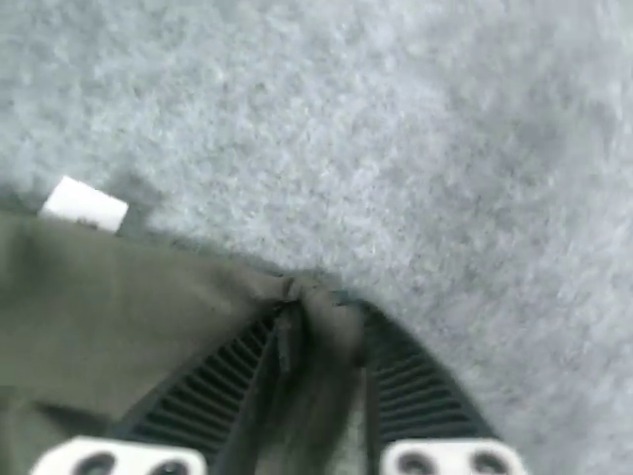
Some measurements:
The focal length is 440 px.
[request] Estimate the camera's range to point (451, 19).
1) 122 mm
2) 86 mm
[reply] 1
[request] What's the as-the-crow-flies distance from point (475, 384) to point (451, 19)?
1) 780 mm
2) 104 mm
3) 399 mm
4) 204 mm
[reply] 2
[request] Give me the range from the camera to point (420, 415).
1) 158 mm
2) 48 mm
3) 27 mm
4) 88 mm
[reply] 4
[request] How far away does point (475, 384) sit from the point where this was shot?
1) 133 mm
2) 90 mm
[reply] 1
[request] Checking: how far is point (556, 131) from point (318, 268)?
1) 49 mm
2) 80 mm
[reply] 2
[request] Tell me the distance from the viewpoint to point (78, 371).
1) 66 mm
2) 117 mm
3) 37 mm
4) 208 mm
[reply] 2
